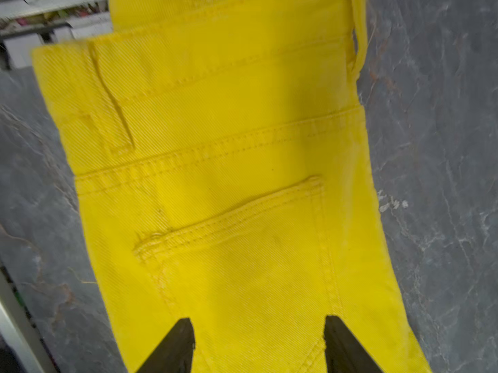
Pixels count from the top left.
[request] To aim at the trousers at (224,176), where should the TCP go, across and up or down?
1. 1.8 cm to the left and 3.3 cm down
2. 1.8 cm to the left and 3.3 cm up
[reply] 2.
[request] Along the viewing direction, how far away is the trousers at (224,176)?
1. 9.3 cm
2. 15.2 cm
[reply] 2.
